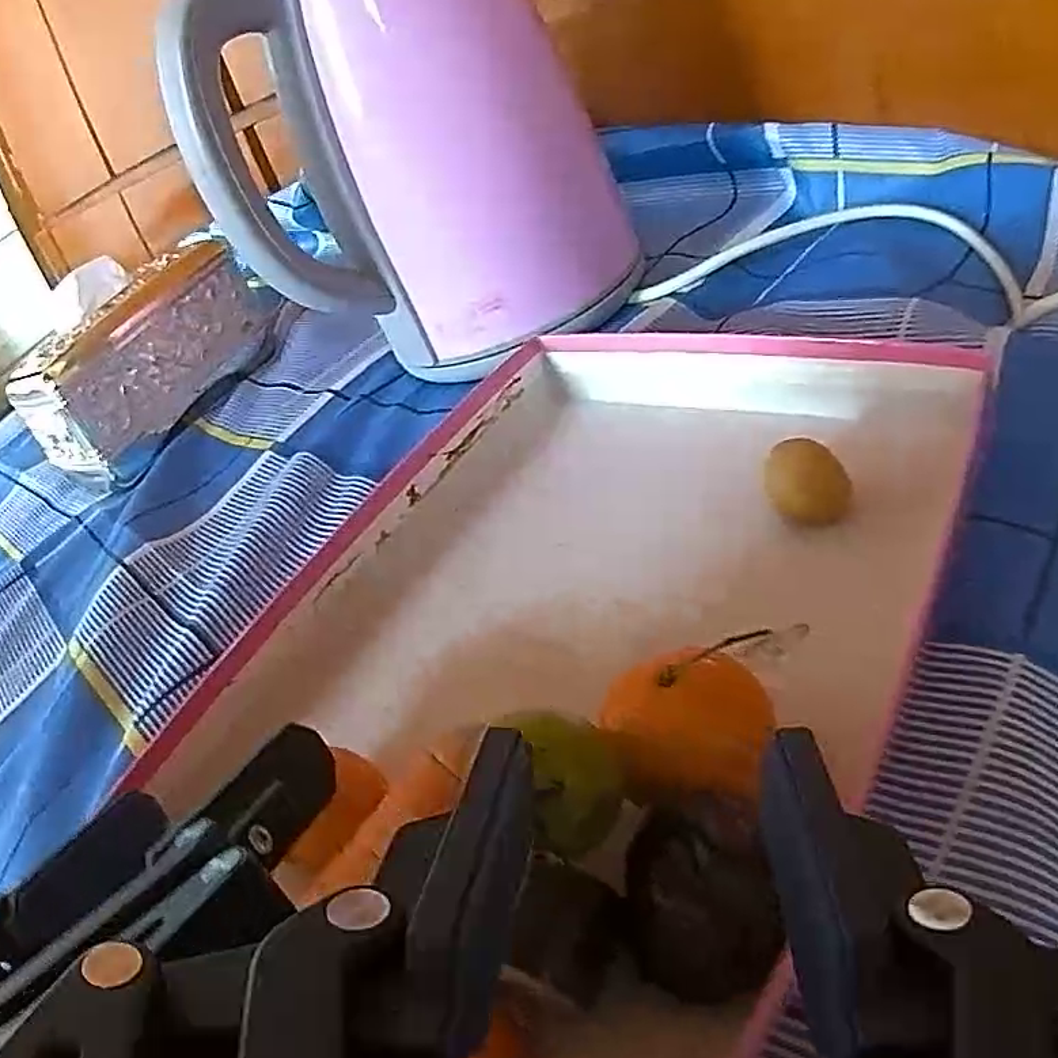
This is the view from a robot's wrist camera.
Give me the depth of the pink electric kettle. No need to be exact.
13 inches.
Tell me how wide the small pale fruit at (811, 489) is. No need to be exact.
1 inch.
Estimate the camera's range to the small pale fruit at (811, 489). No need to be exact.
10 inches.
